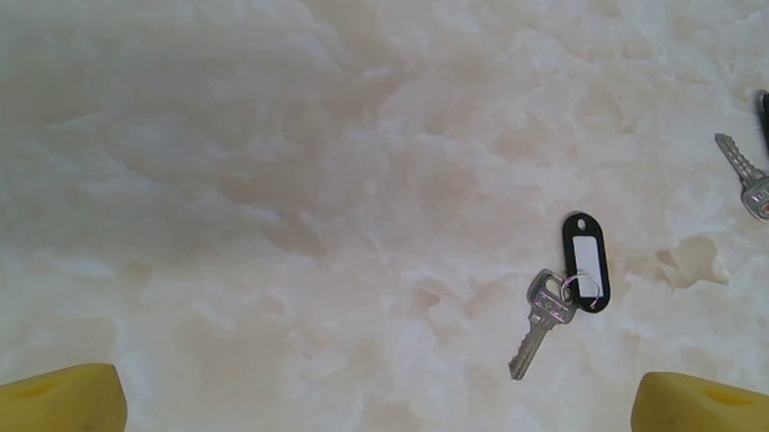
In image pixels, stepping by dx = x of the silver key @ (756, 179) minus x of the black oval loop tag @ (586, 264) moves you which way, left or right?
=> right
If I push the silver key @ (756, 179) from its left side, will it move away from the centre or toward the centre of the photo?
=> away from the centre
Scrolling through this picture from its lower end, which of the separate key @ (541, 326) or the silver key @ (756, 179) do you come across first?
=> the separate key
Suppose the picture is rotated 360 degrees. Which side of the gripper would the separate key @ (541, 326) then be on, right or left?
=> right
